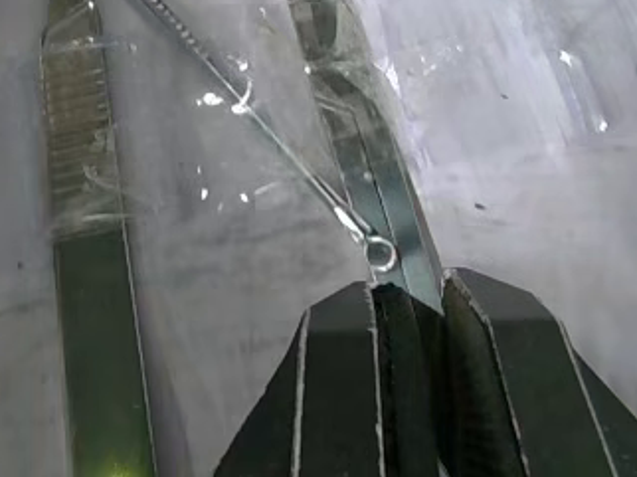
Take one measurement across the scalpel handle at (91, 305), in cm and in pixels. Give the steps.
Physical size ~ 1.1 cm
Edges: (58, 308), (133, 302)
Apparent size = sqrt((133 - 58)**2 + (308 - 302)**2) = 75 px
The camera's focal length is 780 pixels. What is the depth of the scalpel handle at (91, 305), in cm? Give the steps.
Depth = focal length * physical size / apparent size = 780 * 1.1 / 75 = 11.4 cm
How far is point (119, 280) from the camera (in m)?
0.116
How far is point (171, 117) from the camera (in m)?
0.126
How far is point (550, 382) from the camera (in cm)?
6.9
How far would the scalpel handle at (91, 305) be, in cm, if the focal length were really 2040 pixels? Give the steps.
Depth = focal length * physical size / apparent size = 2040 * 1.1 / 75 = 29.9 cm
